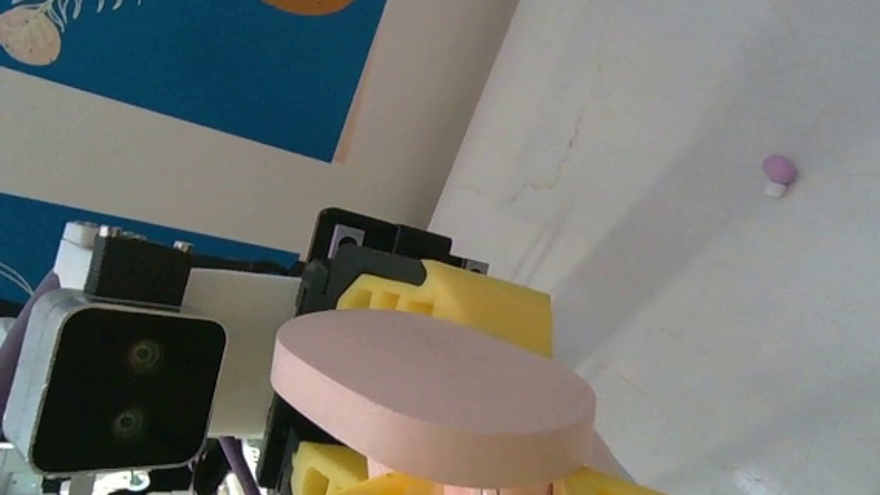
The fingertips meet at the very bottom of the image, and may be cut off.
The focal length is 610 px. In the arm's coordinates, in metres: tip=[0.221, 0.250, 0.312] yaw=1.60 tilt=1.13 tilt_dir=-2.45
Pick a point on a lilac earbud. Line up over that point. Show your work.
Lilac earbud: pixel (778, 175)
Spot straight below the gripper: (534, 492)
Gap right in the picture ≈ -0.087 m (measured in the arm's xy plane; from this camera angle, the point appears right of the landing spot)
Gap up in the picture ≈ 0.188 m
Picture right, in the arm's axes = (cos(yaw), sin(yaw)) = (cos(1.60), sin(1.60)) = (-0.029, 1.000)
Picture up, in the arm's axes = (-sin(yaw), cos(yaw)) = (-1.000, -0.029)
Move = gap right × picture right + gap up × picture up = -0.087 × (-0.029, 1.000) + 0.188 × (-1.000, -0.029) = (-0.185, -0.092) m
Goal = tip + move = (0.221, 0.250) + (-0.185, -0.092) = (0.036, 0.158) m
Length of the move = √((-0.185)² + (-0.092)²) = 0.207 m
Already lined up (within 0.02 m)? 0.207 ≥ 0.02, so no
